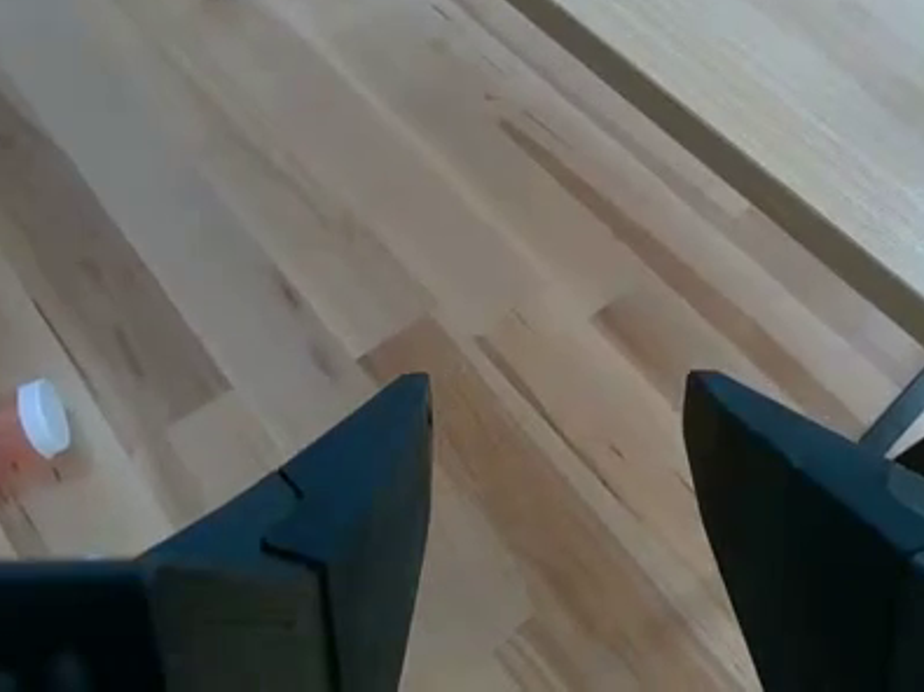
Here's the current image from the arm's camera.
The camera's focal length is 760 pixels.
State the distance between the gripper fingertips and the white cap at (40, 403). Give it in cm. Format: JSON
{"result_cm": 22.5}
